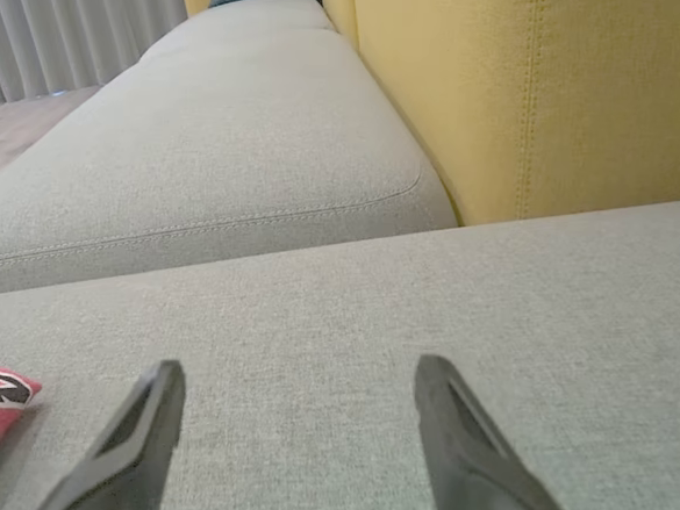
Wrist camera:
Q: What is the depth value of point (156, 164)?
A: 60.1 centimetres from the camera.
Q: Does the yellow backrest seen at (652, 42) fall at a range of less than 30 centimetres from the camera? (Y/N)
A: N
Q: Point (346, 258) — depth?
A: 34.5 centimetres, roughly.
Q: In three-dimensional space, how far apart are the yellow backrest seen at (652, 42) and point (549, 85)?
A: Around 7.0 centimetres, point to point.
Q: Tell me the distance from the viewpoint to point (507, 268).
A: The camera is 30.6 centimetres from point (507, 268).
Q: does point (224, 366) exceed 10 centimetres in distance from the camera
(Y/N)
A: Y
